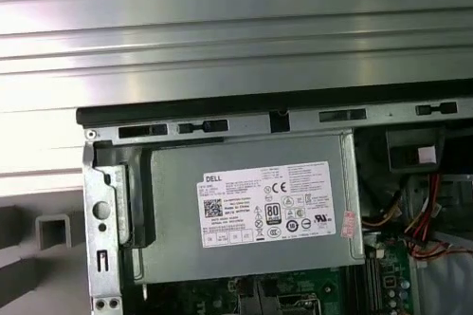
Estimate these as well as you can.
Q1. Quick check: width of the power-supply box? Give it in inches.
A1. 3.0 inches

Q2. The power-supply box length? Give it in inches.
A2. 4.6 inches

Q3. Work out how far the power-supply box is from the camera's viewpoint. Give it in inches.
A3. 8.5 inches

